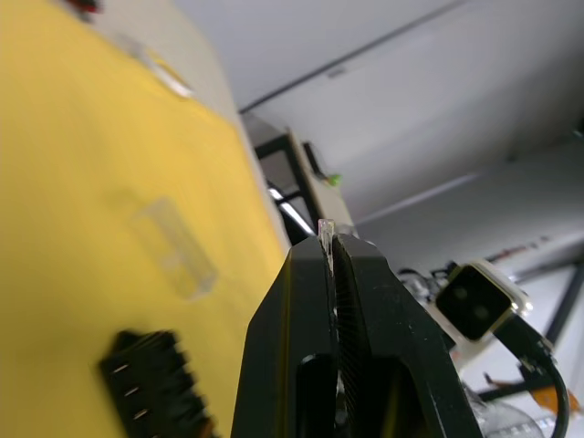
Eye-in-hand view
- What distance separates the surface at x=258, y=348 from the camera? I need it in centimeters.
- About 6.2 centimeters
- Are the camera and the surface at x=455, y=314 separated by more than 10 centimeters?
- Yes
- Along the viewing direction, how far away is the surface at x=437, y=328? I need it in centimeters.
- About 6.3 centimeters
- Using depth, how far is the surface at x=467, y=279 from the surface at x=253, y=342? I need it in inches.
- About 9.9 inches
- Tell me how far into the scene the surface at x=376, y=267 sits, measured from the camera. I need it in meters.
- About 0.074 meters
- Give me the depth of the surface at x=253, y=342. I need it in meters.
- About 0.063 meters
